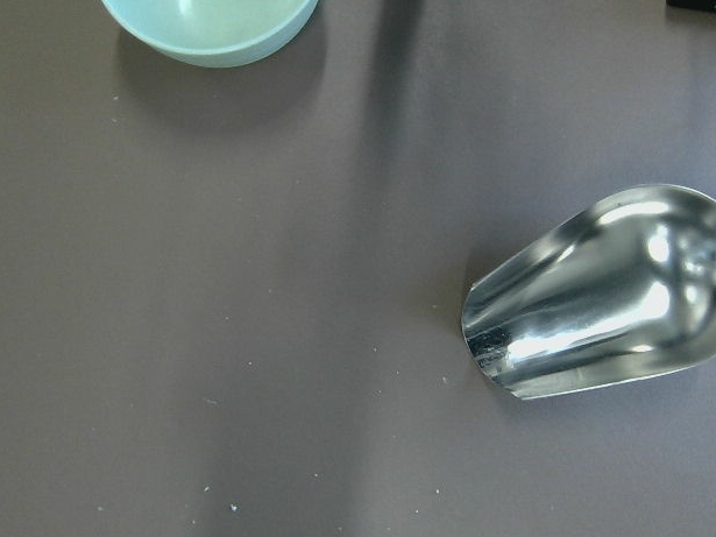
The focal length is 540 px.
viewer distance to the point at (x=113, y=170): 33 centimetres
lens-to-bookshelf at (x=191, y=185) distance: can't see any bookshelf
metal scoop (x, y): (x=596, y=296)
